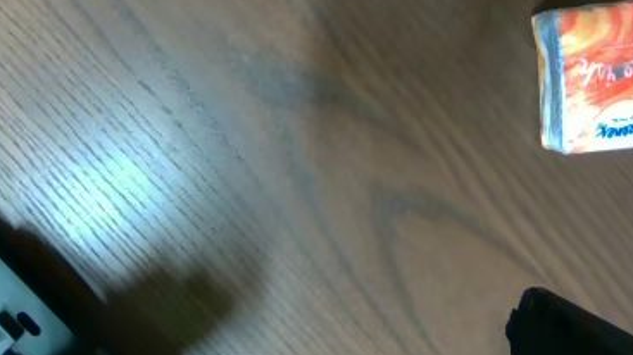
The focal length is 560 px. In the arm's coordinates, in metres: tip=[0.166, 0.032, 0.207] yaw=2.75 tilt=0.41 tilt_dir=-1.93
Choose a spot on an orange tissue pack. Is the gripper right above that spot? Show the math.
Orange tissue pack: at (597, 40)
Going straight down, the gripper lands at: (238, 166)
Offset right in the image ≈ 0.175 m
Offset up in the image ≈ 0.068 m
Image right, in the arm's axes = (cos(yaw), sin(yaw)) = (cos(2.75), sin(2.75)) = (-0.924, 0.382)
Image up, in the arm's axes = (-sin(yaw), cos(yaw)) = (-0.382, -0.924)
Move = offset right * image right + offset up * image up = 0.175 * (-0.924, 0.382) + 0.068 * (-0.382, -0.924) = (-0.188, 0.004) m
New position = tip + move = (0.166, 0.032) + (-0.188, 0.004) = (-0.022, 0.036) m
Distance to move = sqrt((-0.188)^2 + 0.004^2) = 0.188 m
Lined up (within 0.02 m)? 0.188 >= 0.02, so no
